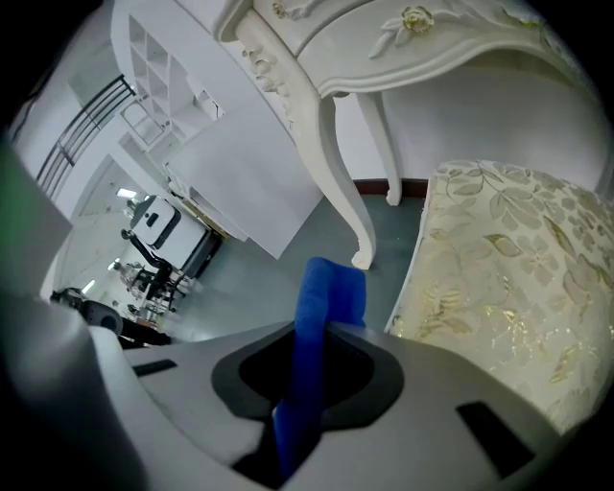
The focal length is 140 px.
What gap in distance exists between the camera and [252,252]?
1.11 meters

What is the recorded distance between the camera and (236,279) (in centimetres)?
103.8

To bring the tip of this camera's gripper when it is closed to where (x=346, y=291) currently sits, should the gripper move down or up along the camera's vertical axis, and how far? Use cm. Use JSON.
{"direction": "up", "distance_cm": 1.9}

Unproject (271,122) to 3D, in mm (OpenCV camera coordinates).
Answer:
(-210, -701, 634)

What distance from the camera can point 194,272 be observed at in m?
1.52

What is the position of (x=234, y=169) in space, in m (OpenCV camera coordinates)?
(-0.362, -0.385, 0.598)

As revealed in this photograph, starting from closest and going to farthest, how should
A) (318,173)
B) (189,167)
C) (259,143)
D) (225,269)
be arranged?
(318,173) → (189,167) → (259,143) → (225,269)

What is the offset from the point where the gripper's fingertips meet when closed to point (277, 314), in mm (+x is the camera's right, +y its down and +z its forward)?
(-154, 270, 573)

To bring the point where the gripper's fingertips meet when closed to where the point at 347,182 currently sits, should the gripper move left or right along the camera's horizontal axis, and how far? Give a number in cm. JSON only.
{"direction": "right", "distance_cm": 8.6}

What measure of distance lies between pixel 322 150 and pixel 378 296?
0.48m

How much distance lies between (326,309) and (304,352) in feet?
0.11

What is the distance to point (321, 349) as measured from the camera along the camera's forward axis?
8.8 centimetres

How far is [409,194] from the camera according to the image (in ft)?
1.95

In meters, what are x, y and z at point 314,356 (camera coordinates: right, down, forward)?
(0.003, 0.072, 0.085)

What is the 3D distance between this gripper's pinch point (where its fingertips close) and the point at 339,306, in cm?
3.1

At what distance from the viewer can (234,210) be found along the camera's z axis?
0.66 meters

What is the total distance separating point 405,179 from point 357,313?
0.71m

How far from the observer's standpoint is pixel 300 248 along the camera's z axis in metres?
0.83

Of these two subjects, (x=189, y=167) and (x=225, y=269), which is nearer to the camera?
(x=189, y=167)

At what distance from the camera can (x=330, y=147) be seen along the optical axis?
0.22 meters

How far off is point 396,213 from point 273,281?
0.73 metres

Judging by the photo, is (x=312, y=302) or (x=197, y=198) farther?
(x=197, y=198)

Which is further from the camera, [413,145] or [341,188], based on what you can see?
[413,145]

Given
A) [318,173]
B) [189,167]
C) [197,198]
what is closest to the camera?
[318,173]

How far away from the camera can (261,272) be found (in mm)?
912

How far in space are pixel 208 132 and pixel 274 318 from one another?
937 mm

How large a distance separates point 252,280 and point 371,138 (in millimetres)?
1024
